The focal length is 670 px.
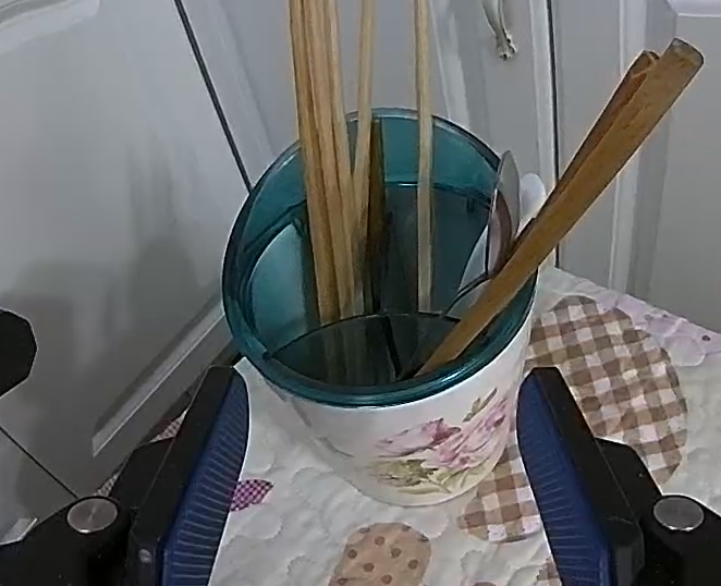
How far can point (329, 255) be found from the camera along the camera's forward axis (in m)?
0.290

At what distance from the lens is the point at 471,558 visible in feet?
0.931

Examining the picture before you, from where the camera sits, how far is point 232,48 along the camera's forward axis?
0.718 metres

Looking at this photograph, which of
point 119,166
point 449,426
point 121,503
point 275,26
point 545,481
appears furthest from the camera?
point 119,166

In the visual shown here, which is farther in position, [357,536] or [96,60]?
[96,60]

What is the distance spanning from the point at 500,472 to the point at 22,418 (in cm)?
63.6

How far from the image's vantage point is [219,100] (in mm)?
813

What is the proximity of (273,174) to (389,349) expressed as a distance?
3.39 inches

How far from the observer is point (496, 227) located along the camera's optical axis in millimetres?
208

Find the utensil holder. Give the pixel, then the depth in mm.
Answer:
(394, 314), 270 mm

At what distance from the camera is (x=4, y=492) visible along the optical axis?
73.6 centimetres

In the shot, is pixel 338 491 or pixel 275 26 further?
pixel 275 26

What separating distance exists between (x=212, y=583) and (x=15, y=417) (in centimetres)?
54.4

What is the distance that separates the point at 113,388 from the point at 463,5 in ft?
2.119

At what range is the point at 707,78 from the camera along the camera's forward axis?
0.418 meters

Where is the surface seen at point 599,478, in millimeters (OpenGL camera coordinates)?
(33, -27, -88)

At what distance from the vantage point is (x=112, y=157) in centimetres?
72.0

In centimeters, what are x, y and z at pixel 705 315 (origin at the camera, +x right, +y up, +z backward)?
(32.9, -2.8, -58.5)
